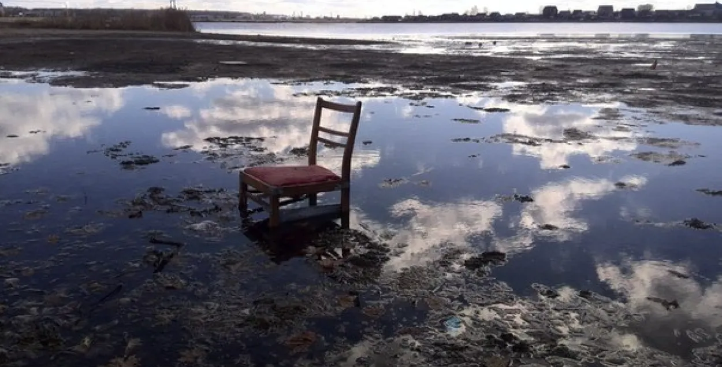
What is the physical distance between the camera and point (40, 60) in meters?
30.0

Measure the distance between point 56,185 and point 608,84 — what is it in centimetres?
2330

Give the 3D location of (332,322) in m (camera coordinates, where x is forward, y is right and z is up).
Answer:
(4.72, -0.24, -1.17)

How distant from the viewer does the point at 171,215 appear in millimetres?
7215

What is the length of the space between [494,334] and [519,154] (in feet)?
23.6

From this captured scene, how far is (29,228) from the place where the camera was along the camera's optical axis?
659cm

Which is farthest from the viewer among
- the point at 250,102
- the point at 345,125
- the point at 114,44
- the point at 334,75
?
the point at 114,44

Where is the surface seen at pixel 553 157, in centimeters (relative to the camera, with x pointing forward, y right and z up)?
(1094, 374, 51)

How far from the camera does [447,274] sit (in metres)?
5.68

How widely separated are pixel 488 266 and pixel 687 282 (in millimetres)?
1962

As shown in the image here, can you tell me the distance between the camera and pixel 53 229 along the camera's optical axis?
6566mm

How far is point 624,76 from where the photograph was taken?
28.7 meters

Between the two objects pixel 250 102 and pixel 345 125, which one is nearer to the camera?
pixel 345 125

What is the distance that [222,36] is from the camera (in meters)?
62.7

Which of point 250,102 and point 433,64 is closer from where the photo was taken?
point 250,102

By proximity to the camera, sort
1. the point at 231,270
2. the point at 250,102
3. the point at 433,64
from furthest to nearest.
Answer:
the point at 433,64, the point at 250,102, the point at 231,270

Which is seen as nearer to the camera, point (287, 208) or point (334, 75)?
point (287, 208)

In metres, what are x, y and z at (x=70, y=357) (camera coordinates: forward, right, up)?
(4.12, -2.13, -1.28)

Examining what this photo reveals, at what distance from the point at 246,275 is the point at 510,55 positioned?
44.1 m

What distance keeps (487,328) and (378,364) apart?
1.08 metres

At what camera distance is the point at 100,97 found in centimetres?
1716

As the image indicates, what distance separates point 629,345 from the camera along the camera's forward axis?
4.47 meters

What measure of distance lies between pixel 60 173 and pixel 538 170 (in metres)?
8.03
